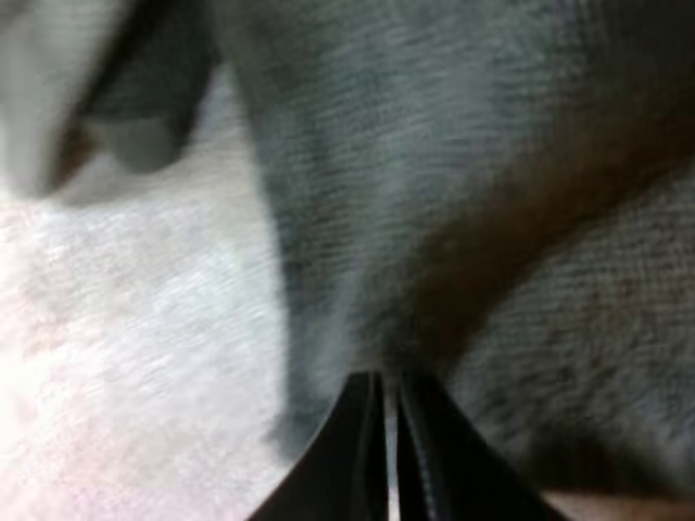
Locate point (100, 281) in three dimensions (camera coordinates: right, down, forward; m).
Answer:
(-0.073, 0.003, 0.190)

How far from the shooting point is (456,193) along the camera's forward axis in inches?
4.75

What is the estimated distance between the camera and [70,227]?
0.20 m

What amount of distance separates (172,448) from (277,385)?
0.140ft

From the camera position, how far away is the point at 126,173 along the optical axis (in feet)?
0.58

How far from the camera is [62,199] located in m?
0.20

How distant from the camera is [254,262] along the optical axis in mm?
161

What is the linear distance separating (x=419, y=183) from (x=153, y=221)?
85mm

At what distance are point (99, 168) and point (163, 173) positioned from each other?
0.073 feet

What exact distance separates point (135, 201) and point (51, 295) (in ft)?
0.16

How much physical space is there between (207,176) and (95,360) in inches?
2.72

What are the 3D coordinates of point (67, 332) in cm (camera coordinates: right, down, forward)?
(-8.6, 1.9, 20.0)

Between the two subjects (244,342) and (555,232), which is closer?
(555,232)

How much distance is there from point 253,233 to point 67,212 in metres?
0.07

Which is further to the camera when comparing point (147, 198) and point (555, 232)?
point (147, 198)

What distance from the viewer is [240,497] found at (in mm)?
166

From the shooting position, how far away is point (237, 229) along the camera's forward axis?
0.16 m

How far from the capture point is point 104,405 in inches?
7.59

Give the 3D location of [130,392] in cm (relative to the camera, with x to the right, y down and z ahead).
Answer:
(-6.3, 3.4, 18.7)

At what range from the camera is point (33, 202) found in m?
0.20

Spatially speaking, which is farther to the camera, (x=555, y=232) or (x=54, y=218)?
(x=54, y=218)
